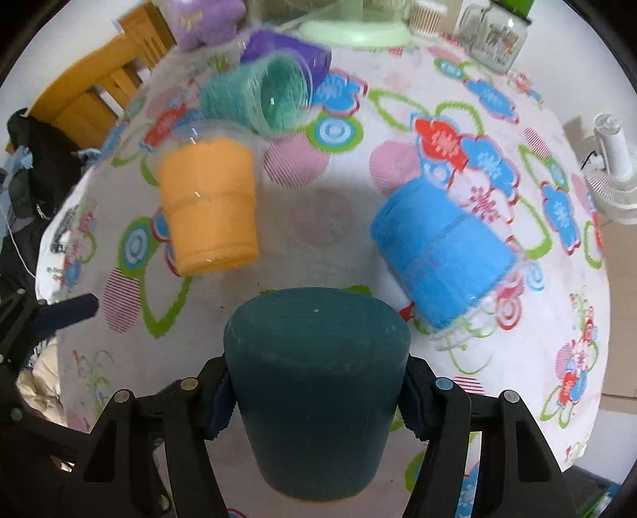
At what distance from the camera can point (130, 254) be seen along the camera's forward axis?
17.5 cm

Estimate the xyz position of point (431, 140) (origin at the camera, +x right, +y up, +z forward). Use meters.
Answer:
(0.103, 0.118, 0.179)

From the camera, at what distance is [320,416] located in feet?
0.215

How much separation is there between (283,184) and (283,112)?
0.075 meters

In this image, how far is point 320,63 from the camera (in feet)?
0.538

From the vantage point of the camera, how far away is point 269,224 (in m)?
0.171

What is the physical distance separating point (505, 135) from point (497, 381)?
0.250 meters

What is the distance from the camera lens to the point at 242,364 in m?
0.070

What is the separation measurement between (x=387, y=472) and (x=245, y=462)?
0.347 ft

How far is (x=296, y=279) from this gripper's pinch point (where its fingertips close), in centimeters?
4.8

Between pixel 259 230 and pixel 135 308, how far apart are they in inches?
5.06

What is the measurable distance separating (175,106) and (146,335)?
0.856 feet

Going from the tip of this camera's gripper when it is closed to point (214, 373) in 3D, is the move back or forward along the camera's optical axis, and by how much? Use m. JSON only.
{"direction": "back", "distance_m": 0.045}

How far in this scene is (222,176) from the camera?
4.70 inches

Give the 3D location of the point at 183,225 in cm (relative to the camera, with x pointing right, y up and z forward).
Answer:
(-7.2, 2.5, 11.7)

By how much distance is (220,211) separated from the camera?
0.396 ft

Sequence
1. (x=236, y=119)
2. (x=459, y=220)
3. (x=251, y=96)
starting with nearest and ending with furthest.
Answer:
(x=459, y=220) → (x=251, y=96) → (x=236, y=119)

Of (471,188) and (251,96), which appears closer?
(251,96)

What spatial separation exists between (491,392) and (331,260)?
0.532 feet

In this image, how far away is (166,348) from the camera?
0.158 meters

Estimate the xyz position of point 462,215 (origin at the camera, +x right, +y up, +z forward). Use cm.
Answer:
(7.3, 2.9, 10.6)

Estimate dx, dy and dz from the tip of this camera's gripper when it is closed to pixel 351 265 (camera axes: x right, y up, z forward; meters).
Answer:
(0.022, 0.041, 0.033)

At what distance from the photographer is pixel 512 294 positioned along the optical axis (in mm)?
149

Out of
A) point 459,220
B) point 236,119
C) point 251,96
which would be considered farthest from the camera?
point 236,119

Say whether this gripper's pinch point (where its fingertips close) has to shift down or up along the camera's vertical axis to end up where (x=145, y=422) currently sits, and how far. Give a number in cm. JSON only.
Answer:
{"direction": "down", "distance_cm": 1.7}

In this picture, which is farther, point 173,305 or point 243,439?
point 173,305
